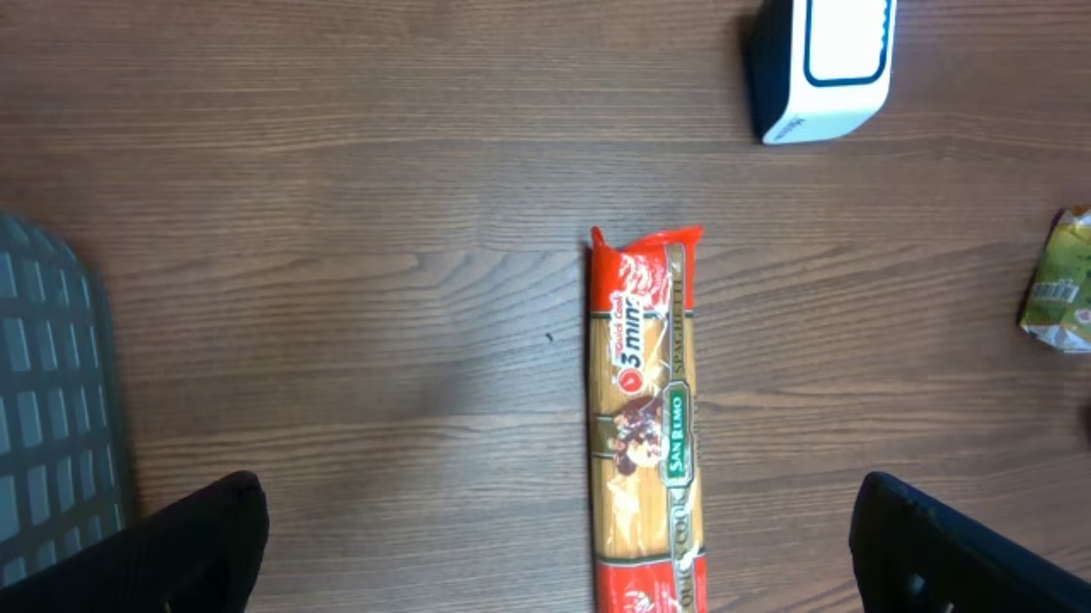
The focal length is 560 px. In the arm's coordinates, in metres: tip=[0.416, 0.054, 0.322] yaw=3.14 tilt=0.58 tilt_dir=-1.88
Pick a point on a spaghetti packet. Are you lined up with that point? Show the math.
Spaghetti packet: at (641, 377)
Going straight down, the gripper lands at: (461, 393)
Offset right in the image ≈ 0.130 m
Offset up in the image ≈ 0.014 m
Image right, in the arm's axes = (cos(yaw), sin(yaw)) = (cos(3.14), sin(3.14)) = (-1.000, 0.002)
Image up, in the arm's axes = (-sin(yaw), cos(yaw)) = (-0.002, -1.000)
Move = offset right × image right + offset up × image up = 0.130 × (-1.000, 0.002) + 0.014 × (-0.002, -1.000) = (-0.130, -0.014) m
New position = tip + move = (0.416, 0.054) + (-0.130, -0.014) = (0.286, 0.040) m
Distance to move = √((-0.130)² + (-0.014)²) = 0.131 m
Lined up (within 0.02 m)? 0.131 ≥ 0.02, so no
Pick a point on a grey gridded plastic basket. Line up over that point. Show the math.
Grey gridded plastic basket: at (65, 482)
Going straight down, the gripper lands at: (461, 393)
Offset right in the image ≈ -0.205 m
Offset up in the image ≈ -0.040 m
Image right, in the arm's axes = (cos(yaw), sin(yaw)) = (cos(3.14), sin(3.14)) = (-1.000, 0.002)
Image up, in the arm's axes = (-sin(yaw), cos(yaw)) = (-0.002, -1.000)
Move = offset right × image right + offset up × image up = -0.205 × (-1.000, 0.002) + (-0.040) × (-0.002, -1.000) = (0.205, 0.040) m
New position = tip + move = (0.416, 0.054) + (0.205, 0.040) = (0.621, 0.094) m
Distance to move = √(0.205² + 0.040²) = 0.209 m
Lined up to begin with (within 0.02 m)? 0.209 ≥ 0.02, so no
